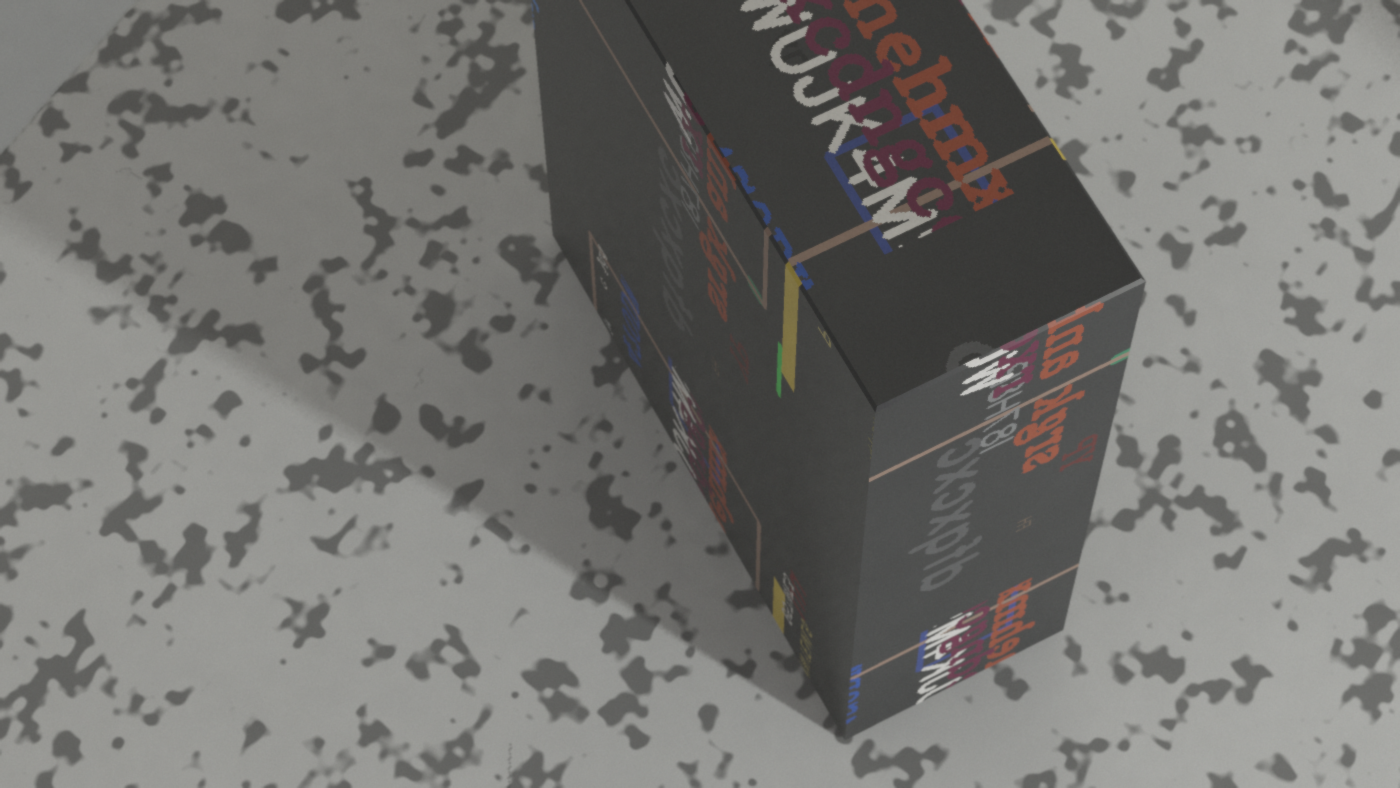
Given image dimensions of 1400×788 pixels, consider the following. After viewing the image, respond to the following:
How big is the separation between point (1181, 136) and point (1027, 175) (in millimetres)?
236

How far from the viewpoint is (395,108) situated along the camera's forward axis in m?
0.962

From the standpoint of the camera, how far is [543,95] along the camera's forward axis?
87.3cm

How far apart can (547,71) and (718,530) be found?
0.131 metres

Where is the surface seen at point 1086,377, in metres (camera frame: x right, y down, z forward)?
(0.082, -0.004, 0.750)

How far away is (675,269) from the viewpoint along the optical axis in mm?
821

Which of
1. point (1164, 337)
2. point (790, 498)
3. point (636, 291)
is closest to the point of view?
point (790, 498)

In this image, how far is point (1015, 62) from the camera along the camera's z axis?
38.07 inches

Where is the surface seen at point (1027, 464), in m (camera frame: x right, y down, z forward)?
(0.072, 0.016, 0.778)

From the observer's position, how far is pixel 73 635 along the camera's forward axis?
895 millimetres

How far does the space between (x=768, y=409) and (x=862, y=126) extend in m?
0.087

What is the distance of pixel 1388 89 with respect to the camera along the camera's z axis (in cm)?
96.3

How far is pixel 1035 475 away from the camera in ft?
2.579

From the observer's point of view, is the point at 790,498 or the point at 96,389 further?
the point at 96,389

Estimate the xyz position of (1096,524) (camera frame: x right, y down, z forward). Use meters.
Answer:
(0.102, 0.034, 0.907)

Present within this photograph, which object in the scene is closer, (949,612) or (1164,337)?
(949,612)

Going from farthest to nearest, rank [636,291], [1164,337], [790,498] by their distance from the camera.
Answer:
[1164,337], [636,291], [790,498]

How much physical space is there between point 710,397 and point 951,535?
0.275 feet

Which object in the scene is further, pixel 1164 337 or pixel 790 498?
pixel 1164 337

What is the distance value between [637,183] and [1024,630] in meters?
0.156

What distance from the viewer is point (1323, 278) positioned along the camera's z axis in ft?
3.076

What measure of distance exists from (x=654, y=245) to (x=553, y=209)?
101mm

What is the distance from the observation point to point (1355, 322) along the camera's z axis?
0.932 meters
